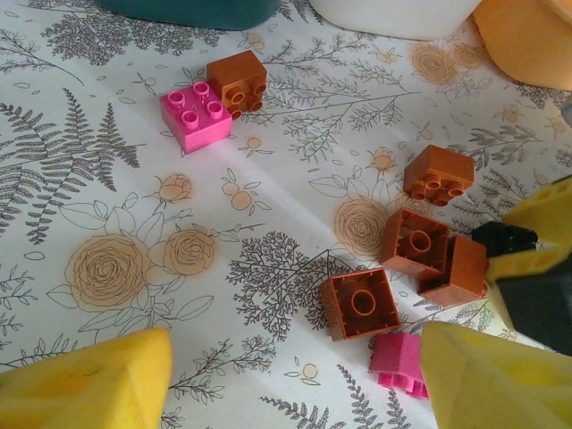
**Where does the pink brick at [193, 112] sit, left or right, with respect to the gripper? Reply in plain English.**
Horizontally, the pink brick at [193, 112] is offset from the gripper to the left.

**In the photo, does the orange brick at [237, 76] appear to the left of the hand?**
Yep.

**How far in front of the end effector tip, along its axis, is the orange brick at [237, 76]? Round it. Reply in plain English.**
The axial distance from the jaws to the orange brick at [237, 76] is 15 cm.

**Check the wrist cam and decide if the hand goes up or down to aim at the orange brick at [237, 76]. Reply in plain English.**
In the camera picture, the jaws need to travel toward the orange brick at [237, 76] by going up.

**Would the jaws have to travel up or down in the wrist-cam image to be aimed directly at the pink brick at [193, 112]? Reply in plain English.**
Going by the hand-eye camera, the hand must shift toward the pink brick at [193, 112] up.

**What's the range from the camera to the pink brick at [193, 112]? Round it. Reply in plain English.**
The pink brick at [193, 112] sits 20 cm from the camera.

